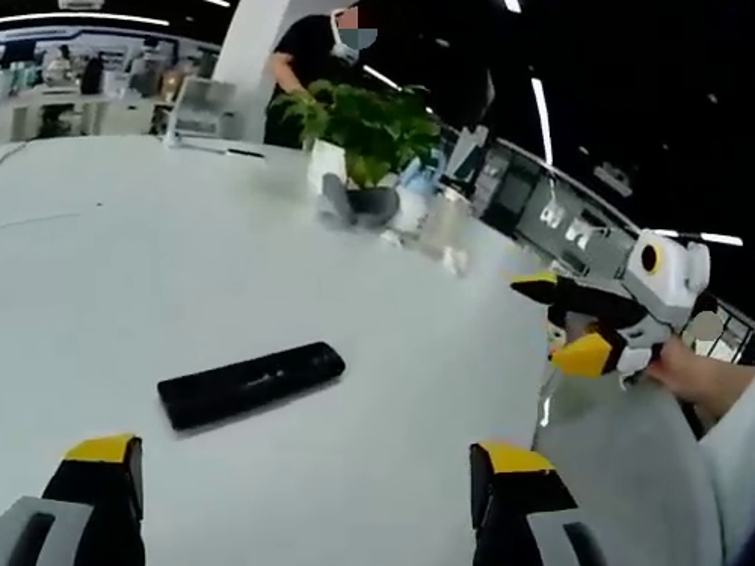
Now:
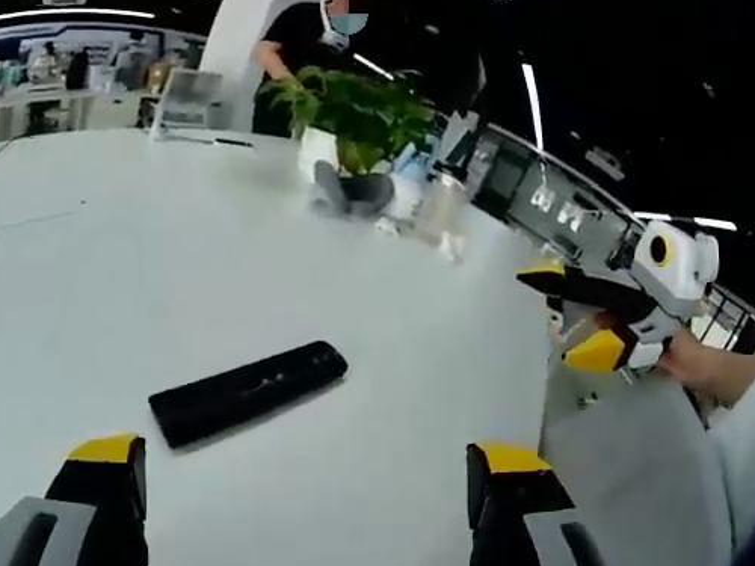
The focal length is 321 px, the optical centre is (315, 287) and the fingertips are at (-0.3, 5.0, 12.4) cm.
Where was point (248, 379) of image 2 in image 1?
[251, 373]
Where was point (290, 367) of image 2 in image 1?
[291, 365]
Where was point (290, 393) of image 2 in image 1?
[291, 388]
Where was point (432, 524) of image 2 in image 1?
[433, 525]
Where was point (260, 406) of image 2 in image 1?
[261, 398]
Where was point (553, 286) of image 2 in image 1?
[548, 296]
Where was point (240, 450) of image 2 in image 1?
[243, 439]
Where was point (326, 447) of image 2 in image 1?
[323, 440]
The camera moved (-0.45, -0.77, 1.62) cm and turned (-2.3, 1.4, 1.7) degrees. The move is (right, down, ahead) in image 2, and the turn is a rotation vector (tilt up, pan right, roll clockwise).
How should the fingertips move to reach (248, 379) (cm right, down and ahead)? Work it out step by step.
In image 1: (251, 373)
Lens distortion: small
Corrected for the turn = (251, 373) rotated by (2.3, -1.4, -1.7) degrees = (246, 362)
Parallax in y = 362 - 379 = -17 px
Pixels from centre = 362 - 287 = 75 px
Depth = (focal length * move down - pixels from centre * move ahead) / parallax = (321 * (-0.77) - 75 * 1.62) / (-17) = (-247.17 - 121.5) / (-17) = -368.67 / (-17) = 21.7 cm
Right of the camera: about -4.7 cm
Down from the camera: about 6.5 cm
From the fingertips = (right, down, depth) - fingertips = (-4.7, 6.5, 21.7) - (-0.3, 5.0, 12.4) = (-4.4, 1.5, 9.3) cm
If I closed now, would that point be between the fingertips? no
